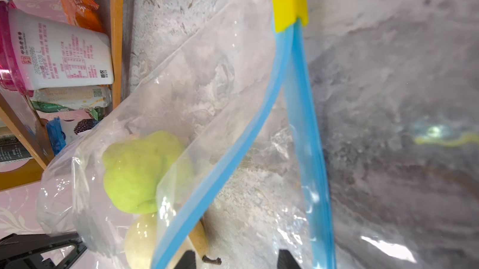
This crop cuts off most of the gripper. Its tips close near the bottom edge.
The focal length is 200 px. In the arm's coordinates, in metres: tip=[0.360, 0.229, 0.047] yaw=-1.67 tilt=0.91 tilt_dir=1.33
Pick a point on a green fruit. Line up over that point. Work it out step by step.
Green fruit: at (138, 161)
Spot straight below the gripper: (285, 228)
Offset right in the image ≈ -0.106 m
Offset up in the image ≈ 0.017 m
Image right, in the arm's axes = (cos(yaw), sin(yaw)) = (cos(-1.67), sin(-1.67)) = (-0.099, -0.995)
Image up, in the arm's axes = (-sin(yaw), cos(yaw)) = (0.995, -0.099)
Move = offset right × image right + offset up × image up = -0.106 × (-0.099, -0.995) + 0.017 × (0.995, -0.099) = (0.027, 0.104) m
Target = tip + move = (0.360, 0.229) + (0.027, 0.104) = (0.387, 0.333) m
Length of the move = √(0.027² + 0.104²) = 0.107 m
Lined up to begin with (within 0.02 m)? 0.107 ≥ 0.02, so no
